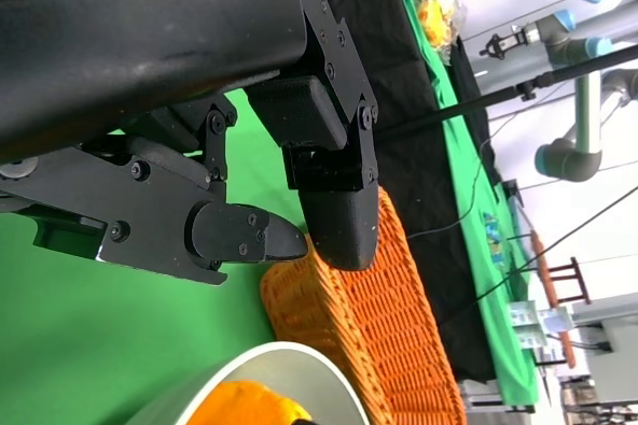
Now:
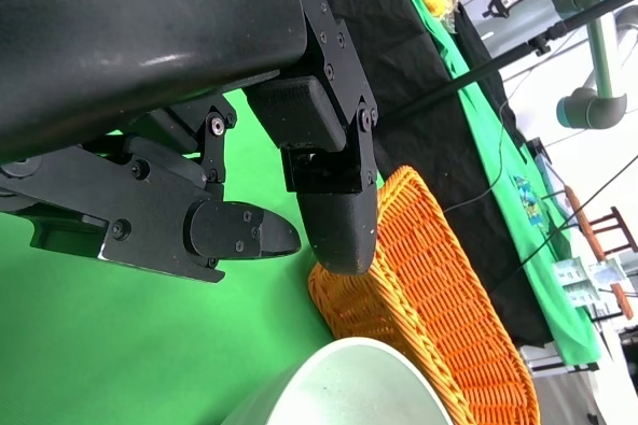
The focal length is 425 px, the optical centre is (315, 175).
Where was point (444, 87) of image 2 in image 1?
[430, 116]
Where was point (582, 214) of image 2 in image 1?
[543, 260]
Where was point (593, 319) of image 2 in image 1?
[537, 362]
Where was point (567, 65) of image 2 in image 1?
[550, 115]
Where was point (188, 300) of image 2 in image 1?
[134, 282]
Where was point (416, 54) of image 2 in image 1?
[408, 79]
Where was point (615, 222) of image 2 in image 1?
[573, 272]
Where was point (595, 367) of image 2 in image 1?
[532, 410]
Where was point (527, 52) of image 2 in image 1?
[513, 95]
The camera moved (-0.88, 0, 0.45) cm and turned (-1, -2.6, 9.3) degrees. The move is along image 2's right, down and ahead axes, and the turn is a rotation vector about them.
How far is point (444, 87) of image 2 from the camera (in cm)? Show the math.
Match in image 1: (430, 116)
Lens distortion: small
Corrected for the turn = (430, 116) rotated by (1, 2.6, -9.3) degrees = (439, 88)
Shift in x = 439 - 444 = -5 px, too small to triangulate
Depth ≈ 83.2 cm
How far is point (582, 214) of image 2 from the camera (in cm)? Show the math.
Match in image 1: (543, 260)
Lens distortion: small
Corrected for the turn = (543, 260) rotated by (1, 2.6, -9.3) degrees = (578, 214)
Shift in x = 578 - 582 = -4 px, too small to triangulate
Depth ≈ 101.6 cm
